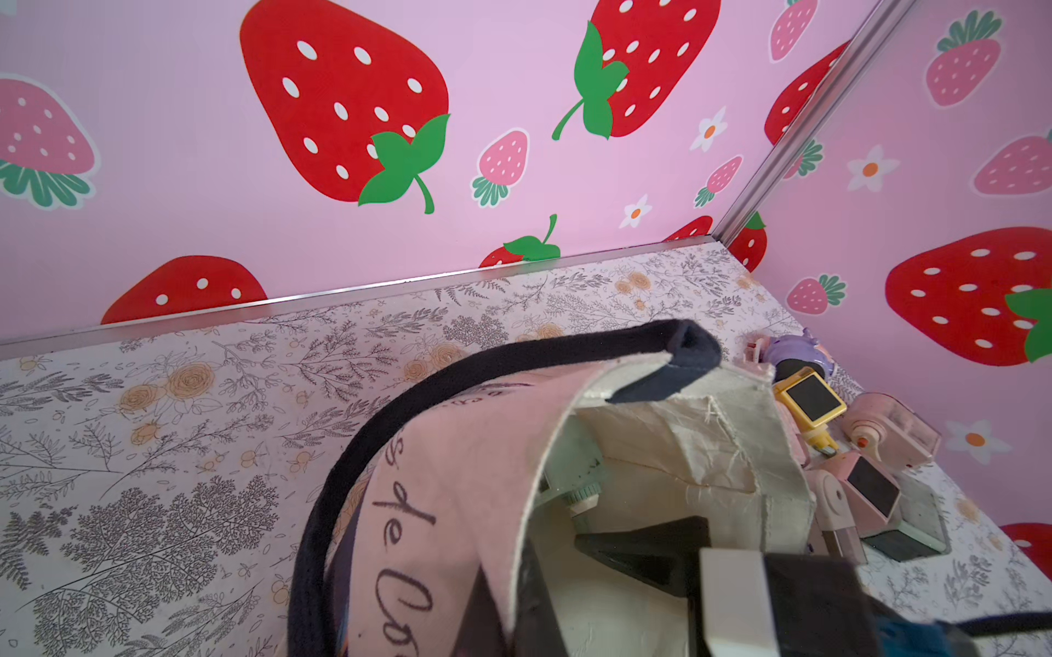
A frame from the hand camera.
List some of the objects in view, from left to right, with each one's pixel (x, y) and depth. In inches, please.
purple toy: [804, 350]; 19.0 in
yellow toy camera: [811, 402]; 16.7 in
pink toy camera: [872, 493]; 14.3 in

